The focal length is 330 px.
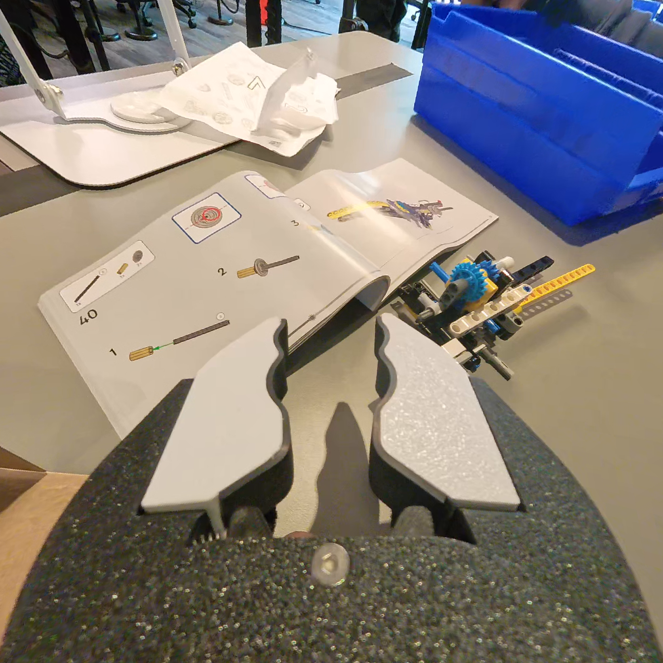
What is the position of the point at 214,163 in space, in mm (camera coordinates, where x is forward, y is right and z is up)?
(307, -107, 153)

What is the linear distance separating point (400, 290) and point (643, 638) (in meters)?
0.19

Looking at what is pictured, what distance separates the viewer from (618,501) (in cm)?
16.9

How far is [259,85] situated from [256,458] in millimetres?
444

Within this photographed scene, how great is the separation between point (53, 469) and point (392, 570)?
0.16 m

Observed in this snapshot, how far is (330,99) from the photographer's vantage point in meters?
0.39

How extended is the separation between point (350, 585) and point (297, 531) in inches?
4.32

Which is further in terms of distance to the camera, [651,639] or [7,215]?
[7,215]

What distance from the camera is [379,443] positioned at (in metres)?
0.07

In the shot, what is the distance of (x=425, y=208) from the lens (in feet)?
1.01

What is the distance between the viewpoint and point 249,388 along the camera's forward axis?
0.09 metres

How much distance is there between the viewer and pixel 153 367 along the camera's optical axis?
16.9 centimetres

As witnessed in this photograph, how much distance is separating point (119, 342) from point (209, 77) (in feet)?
1.07

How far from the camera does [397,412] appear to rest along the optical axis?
8.1 cm

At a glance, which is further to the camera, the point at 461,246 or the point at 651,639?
the point at 461,246

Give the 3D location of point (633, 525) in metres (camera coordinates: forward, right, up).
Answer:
(0.163, 0.156, -0.101)

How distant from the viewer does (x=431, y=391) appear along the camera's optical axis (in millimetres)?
87

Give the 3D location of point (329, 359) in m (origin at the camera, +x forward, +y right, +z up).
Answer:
(0.197, -0.001, -0.018)

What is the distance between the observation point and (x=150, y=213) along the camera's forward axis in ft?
0.83

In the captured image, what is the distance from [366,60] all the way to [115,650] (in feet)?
2.35
